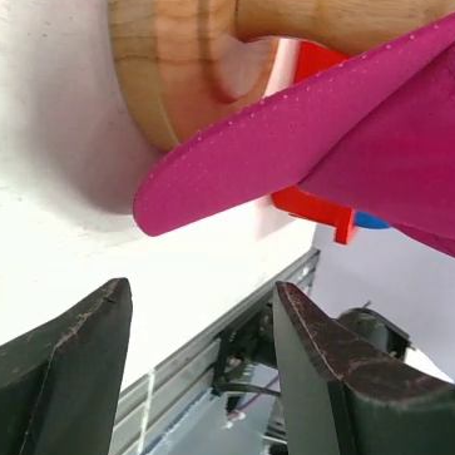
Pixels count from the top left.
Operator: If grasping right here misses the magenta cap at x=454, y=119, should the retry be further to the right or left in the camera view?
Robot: right
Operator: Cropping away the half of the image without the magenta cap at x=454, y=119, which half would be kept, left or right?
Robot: right
